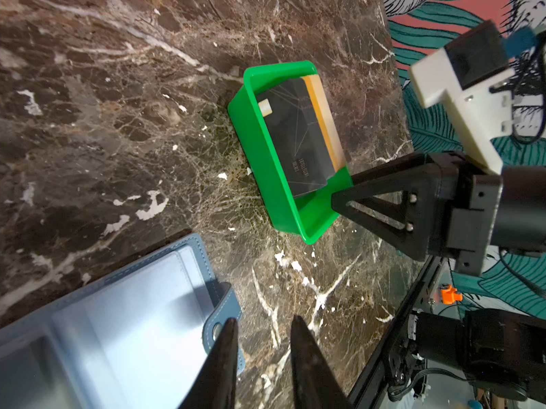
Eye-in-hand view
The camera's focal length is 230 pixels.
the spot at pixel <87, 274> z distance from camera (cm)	12
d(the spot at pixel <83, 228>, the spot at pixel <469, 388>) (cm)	86
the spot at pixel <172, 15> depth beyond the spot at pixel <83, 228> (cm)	4
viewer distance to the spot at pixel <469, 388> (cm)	60
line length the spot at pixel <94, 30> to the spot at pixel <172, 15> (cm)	6
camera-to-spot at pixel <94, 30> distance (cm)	13
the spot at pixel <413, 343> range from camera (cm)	37
